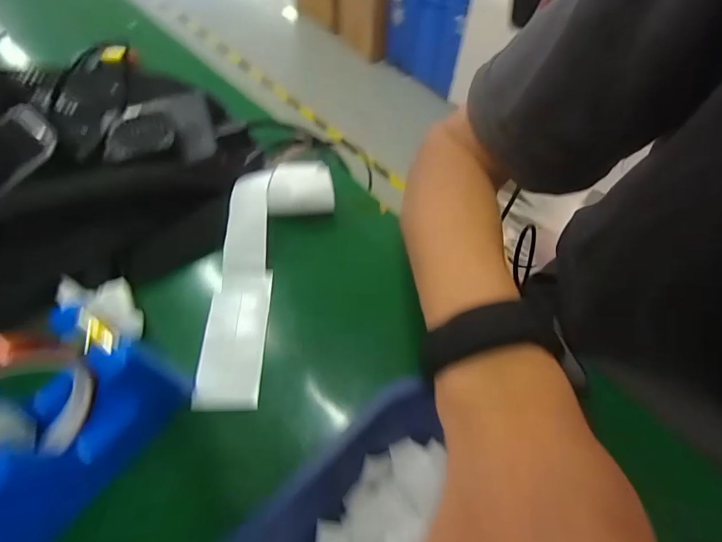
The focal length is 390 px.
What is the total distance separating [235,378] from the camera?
0.251 meters

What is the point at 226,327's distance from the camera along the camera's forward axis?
269 mm

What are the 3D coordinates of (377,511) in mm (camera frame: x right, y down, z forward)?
(9, 126, 206)

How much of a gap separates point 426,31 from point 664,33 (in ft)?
4.953

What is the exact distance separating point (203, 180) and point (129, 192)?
4.8 cm

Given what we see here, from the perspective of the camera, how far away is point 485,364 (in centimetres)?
16.0

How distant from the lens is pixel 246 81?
1.630m

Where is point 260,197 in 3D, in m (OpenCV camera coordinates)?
(-0.074, -0.054, 0.291)

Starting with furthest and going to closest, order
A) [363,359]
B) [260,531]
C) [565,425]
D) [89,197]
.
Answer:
[363,359]
[89,197]
[260,531]
[565,425]

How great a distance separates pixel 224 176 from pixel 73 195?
3.74 inches

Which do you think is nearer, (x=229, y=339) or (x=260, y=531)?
(x=260, y=531)

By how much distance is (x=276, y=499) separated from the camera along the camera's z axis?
20.0cm

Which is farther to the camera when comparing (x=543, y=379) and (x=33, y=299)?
(x=33, y=299)

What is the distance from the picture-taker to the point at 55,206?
0.249 metres

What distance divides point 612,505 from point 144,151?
30.8 cm

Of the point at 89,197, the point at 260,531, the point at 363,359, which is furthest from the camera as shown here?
the point at 363,359

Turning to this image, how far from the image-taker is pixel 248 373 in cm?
25.4

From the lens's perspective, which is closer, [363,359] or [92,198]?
[92,198]

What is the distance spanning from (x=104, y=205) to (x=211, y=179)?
7.1 cm

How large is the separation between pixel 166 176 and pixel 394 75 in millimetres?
1579

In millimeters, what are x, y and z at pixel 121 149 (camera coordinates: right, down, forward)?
(-162, -82, 272)

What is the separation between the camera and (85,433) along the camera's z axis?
197 mm

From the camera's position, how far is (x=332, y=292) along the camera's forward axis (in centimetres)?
33.0
